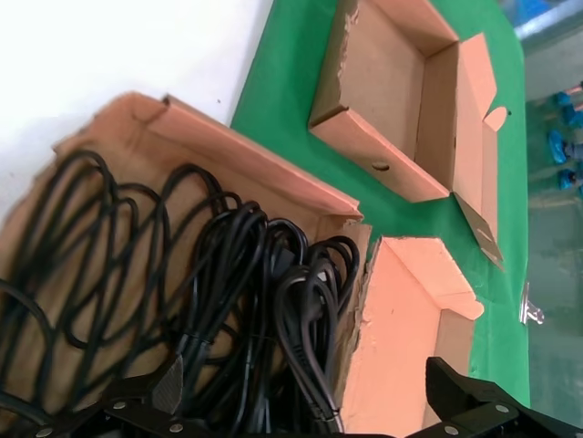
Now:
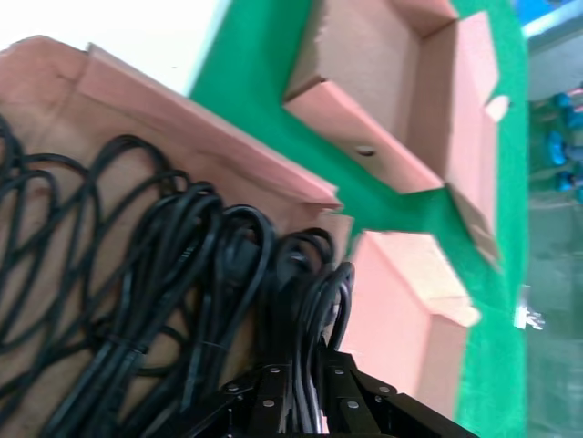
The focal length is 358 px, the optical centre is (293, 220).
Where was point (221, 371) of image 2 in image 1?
[272, 358]
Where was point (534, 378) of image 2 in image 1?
[540, 374]
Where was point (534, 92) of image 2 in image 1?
[533, 92]
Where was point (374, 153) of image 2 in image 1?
[388, 168]
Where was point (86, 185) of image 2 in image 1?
[158, 207]
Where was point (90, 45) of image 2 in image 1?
[167, 95]
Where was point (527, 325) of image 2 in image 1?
[530, 319]
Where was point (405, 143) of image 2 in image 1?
[415, 159]
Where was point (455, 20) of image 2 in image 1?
[457, 42]
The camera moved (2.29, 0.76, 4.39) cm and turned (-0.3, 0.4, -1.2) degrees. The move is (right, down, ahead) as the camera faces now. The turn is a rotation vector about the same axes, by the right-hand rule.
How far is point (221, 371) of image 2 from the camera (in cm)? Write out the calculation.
Same point in image 1: (272, 358)
Lens distortion: small
Without the rotation = (272, 358) rotated by (0.3, -0.4, 1.2) degrees = (267, 355)
Shift in x = 267 - 221 = 46 px
Pixels from centre = 267 - 293 = -26 px
Depth = (focal length * move right - pixels from centre * move ahead) / shift = (358 * 2.29 - (-26) * 4.39) / 46 = (819.82 - (-114.14)) / 46 = 933.96 / 46 = 20.3 cm
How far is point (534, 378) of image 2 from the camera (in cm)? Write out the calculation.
Same point in image 1: (540, 374)
Lens distortion: small
Without the rotation = (540, 374) rotated by (0.3, -0.4, 1.2) degrees = (533, 376)
Shift in y = 376 - 378 = -2 px, too small to triangulate
Depth by eye ~ 206.6 cm
